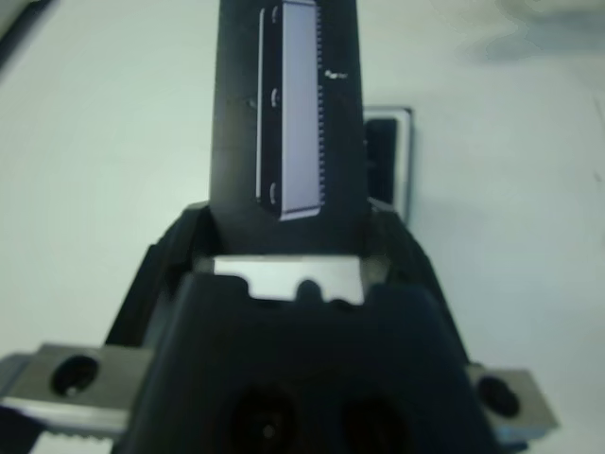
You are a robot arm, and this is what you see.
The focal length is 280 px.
Operator: distance camera the box near (291, 113)
Robot: About 103 mm.
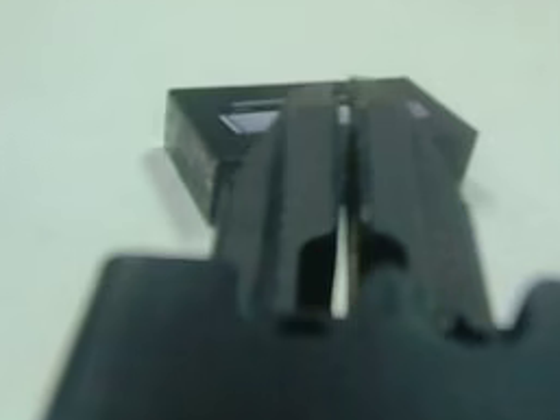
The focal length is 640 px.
Operator: distance camera pixel (218, 107)
Robot: About 230 mm.
